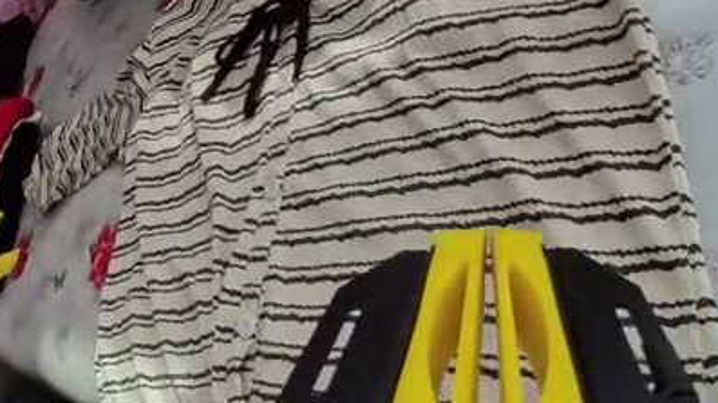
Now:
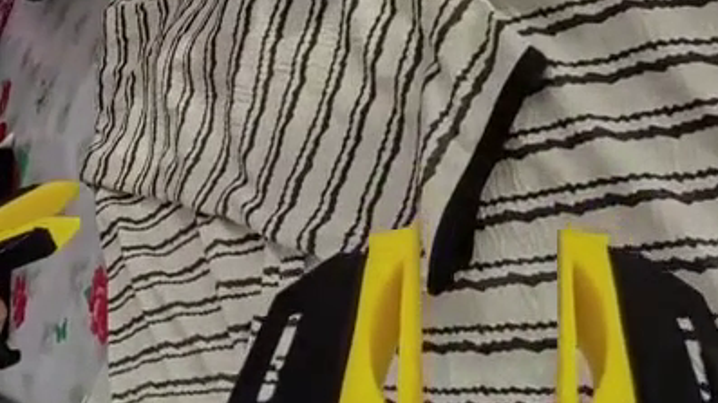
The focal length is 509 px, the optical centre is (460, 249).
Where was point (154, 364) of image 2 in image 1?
[141, 299]
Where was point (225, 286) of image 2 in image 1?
[215, 233]
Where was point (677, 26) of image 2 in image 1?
[548, 64]
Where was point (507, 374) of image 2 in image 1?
hidden
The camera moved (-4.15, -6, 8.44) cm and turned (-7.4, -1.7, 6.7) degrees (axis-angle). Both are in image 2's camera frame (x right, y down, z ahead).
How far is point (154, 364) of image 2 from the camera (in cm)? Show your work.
Match in image 1: (141, 299)
Lens distortion: too large to triangulate
Estimated depth ≈ 32.3 cm
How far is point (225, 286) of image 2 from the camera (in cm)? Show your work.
Match in image 1: (215, 233)
Lens distortion: too large to triangulate
Estimated depth ≈ 28.4 cm
